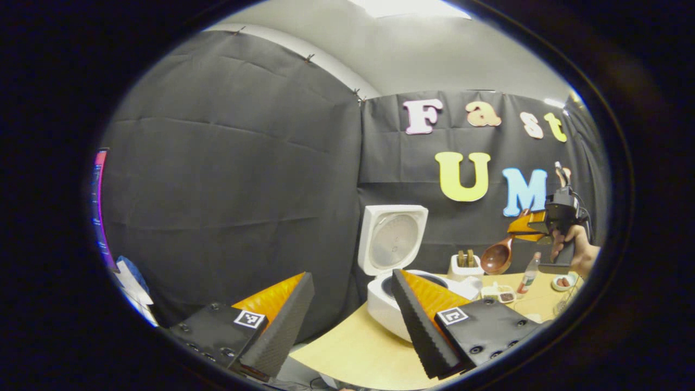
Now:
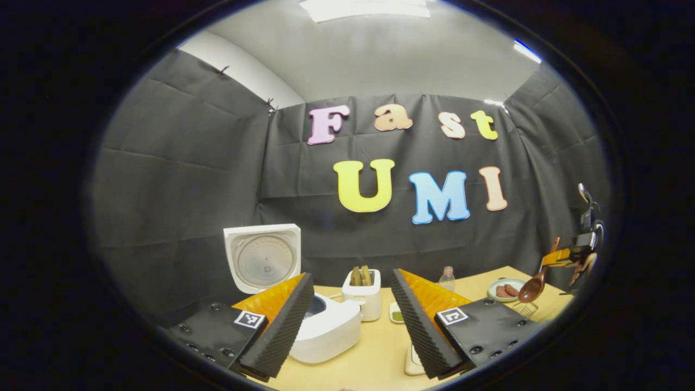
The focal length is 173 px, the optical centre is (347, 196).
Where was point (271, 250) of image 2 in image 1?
[403, 229]
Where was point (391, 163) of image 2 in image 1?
[487, 157]
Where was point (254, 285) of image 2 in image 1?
[375, 265]
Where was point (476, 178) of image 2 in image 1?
[554, 177]
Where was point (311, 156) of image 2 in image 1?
[411, 145]
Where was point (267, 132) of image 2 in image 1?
[362, 120]
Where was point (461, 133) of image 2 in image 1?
[540, 134]
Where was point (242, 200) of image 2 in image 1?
[345, 183]
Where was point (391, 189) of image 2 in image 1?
[487, 182]
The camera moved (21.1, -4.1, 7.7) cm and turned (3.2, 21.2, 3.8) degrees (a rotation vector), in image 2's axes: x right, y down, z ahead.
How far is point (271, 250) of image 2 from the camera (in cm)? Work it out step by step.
Same point in image 1: (403, 229)
Lens distortion: too large to triangulate
Depth ≈ 45.0 cm
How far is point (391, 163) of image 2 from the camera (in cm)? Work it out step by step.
Same point in image 1: (487, 157)
Lens distortion: too large to triangulate
Depth ≈ 83.4 cm
